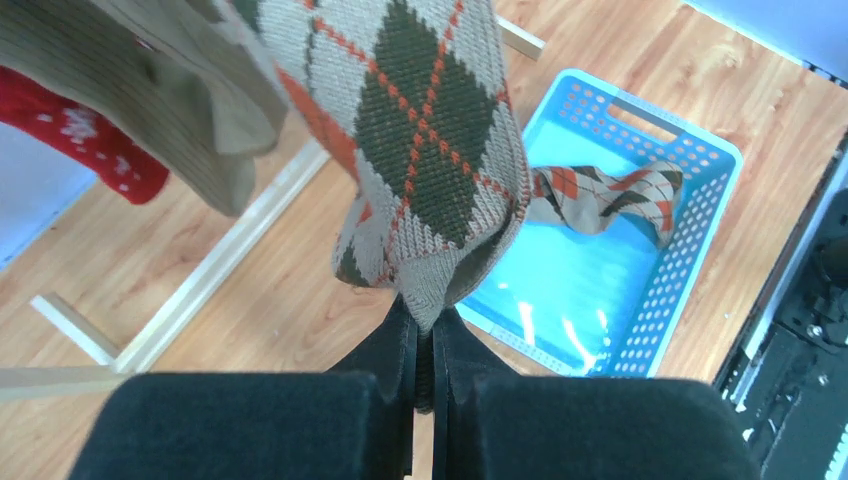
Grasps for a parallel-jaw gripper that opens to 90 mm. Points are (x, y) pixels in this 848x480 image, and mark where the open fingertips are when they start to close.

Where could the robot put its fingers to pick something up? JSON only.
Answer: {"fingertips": [[505, 362], [522, 332]]}

